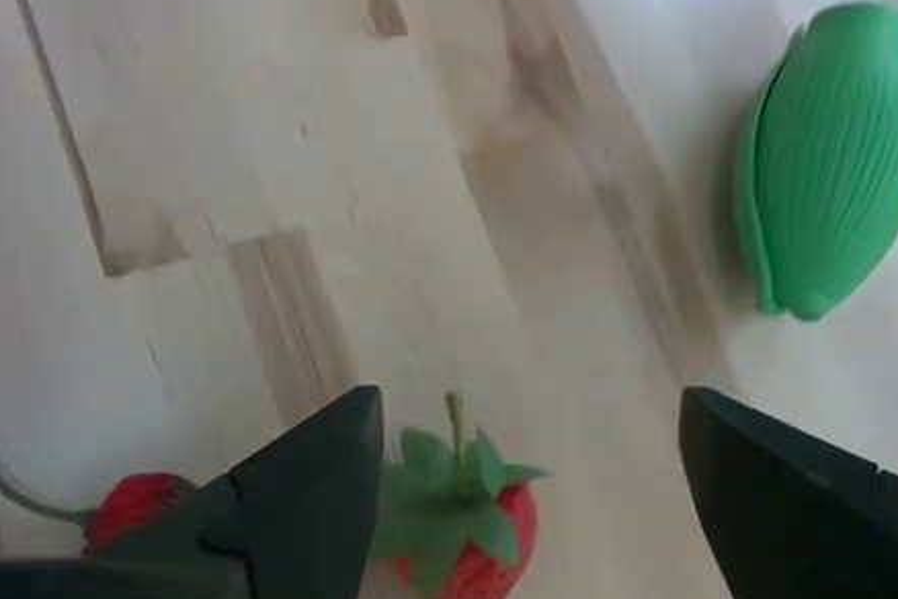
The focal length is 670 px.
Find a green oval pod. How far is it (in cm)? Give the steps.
Position in the image: (835, 156)
Opposite edges: (786, 313), (875, 1)
Apparent span = sqrt((875 - 786)^2 + (313 - 1)^2) = 324 px
Actual span: about 9.2 cm
Depth = focal length * actual span / apparent span = 670 * 9.2 / 324 = 19.0 cm
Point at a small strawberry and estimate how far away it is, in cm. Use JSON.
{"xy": [464, 542], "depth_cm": 12.3}
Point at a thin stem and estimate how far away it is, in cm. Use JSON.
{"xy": [11, 489], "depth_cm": 13.1}
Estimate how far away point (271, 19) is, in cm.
17.3
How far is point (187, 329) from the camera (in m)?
0.150
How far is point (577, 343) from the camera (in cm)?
18.1
